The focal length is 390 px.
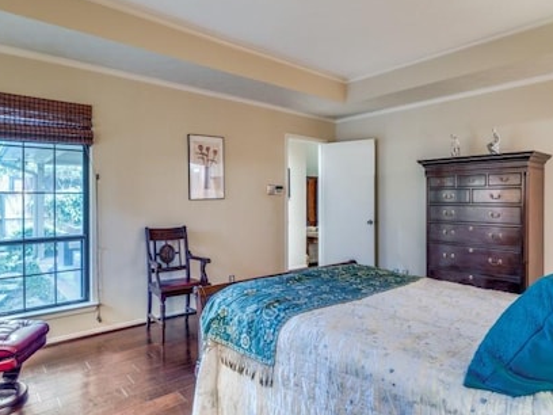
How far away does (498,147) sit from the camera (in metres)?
4.04

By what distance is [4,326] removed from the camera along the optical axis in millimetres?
2395

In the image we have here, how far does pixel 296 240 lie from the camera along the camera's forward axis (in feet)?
22.9

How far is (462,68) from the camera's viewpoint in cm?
379

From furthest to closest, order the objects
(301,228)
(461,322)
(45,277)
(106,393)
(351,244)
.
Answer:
(301,228), (351,244), (45,277), (106,393), (461,322)

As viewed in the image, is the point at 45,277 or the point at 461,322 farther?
the point at 45,277

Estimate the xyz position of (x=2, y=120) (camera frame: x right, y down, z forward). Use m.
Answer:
(-2.22, -0.71, 2.97)

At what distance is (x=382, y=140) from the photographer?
17.1 feet

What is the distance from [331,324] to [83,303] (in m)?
2.74

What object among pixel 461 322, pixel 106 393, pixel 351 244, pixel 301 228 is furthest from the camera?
pixel 301 228

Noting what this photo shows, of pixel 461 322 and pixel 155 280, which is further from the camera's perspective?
pixel 155 280

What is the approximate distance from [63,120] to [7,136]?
456 mm

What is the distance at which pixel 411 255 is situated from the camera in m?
4.95

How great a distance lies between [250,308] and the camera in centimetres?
194

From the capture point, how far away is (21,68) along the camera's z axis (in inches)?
121

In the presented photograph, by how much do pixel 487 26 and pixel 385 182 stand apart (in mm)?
2239

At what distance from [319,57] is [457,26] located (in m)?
1.28

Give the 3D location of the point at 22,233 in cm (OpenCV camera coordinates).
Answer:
(-218, 23, 318)

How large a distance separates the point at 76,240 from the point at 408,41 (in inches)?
141

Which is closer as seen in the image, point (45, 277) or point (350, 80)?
point (45, 277)

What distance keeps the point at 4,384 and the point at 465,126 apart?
4.89 meters

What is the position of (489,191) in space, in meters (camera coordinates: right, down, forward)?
(1.99, -0.15, 3.74)

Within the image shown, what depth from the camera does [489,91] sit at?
430 centimetres
